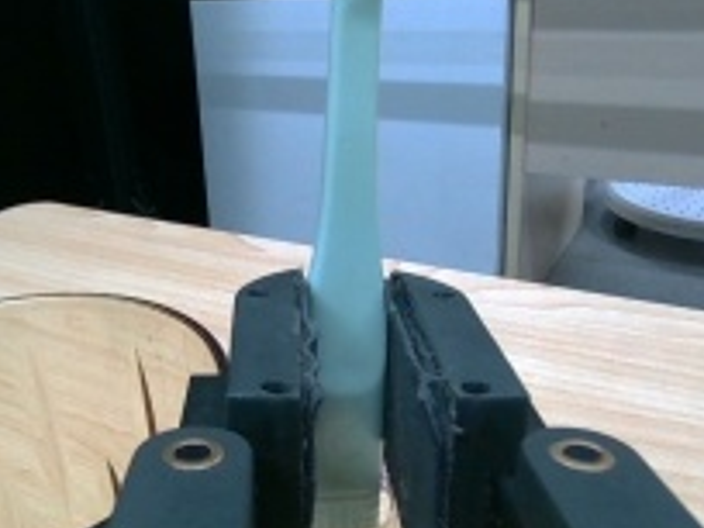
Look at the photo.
I need to know: is the toothbrush seen at (350, 188) over 0.1 ft from the camera?
=> yes
Along the viewing direction, how far away is the point at (184, 184)?
=> Depth: 5.5 ft.
please estimate depth for the point at (678, 77)
=> Looks like 4.2 ft.
